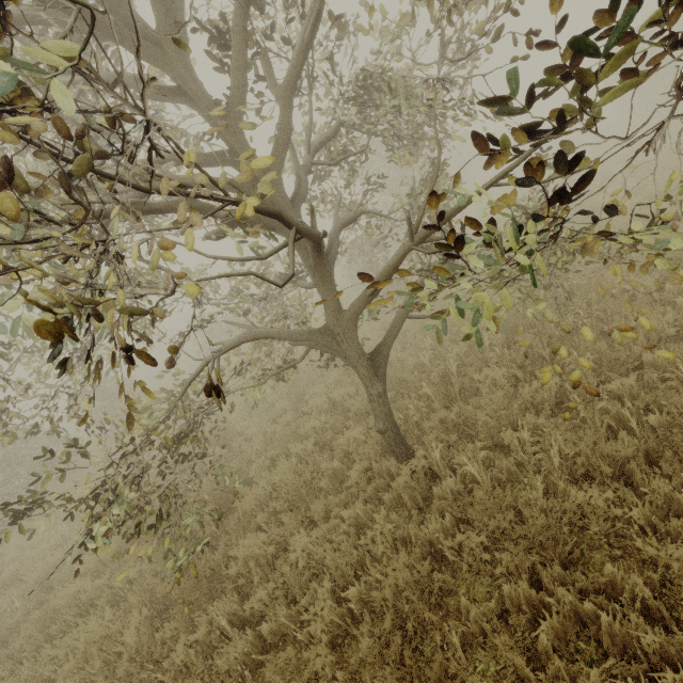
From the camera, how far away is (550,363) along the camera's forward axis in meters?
5.26

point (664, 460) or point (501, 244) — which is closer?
point (501, 244)

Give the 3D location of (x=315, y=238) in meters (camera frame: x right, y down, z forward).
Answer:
(-0.22, -0.88, 2.93)

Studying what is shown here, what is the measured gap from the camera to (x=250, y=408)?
10.4 m

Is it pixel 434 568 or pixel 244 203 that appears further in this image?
pixel 434 568

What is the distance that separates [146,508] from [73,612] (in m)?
3.71

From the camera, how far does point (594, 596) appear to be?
8.43 ft

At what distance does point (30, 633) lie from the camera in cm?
541

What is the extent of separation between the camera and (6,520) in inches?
438

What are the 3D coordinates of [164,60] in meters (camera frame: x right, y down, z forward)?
(-1.65, -2.62, 3.18)

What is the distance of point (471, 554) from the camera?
11.2ft

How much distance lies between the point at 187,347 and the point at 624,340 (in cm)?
3395

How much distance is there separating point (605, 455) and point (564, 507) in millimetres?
772

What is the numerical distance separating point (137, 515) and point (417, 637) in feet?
11.2

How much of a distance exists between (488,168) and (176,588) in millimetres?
6266

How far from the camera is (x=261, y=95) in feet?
12.7

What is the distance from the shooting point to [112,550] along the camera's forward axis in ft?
21.1

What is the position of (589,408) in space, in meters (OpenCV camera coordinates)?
(2.80, 0.75, 3.86)

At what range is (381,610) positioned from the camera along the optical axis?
3578mm

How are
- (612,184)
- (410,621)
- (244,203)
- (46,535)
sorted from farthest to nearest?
(612,184) > (46,535) > (410,621) > (244,203)

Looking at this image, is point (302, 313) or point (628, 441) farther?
point (302, 313)

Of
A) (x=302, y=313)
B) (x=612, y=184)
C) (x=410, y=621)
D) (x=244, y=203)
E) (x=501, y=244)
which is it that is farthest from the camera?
(x=612, y=184)

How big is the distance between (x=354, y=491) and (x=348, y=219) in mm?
3984
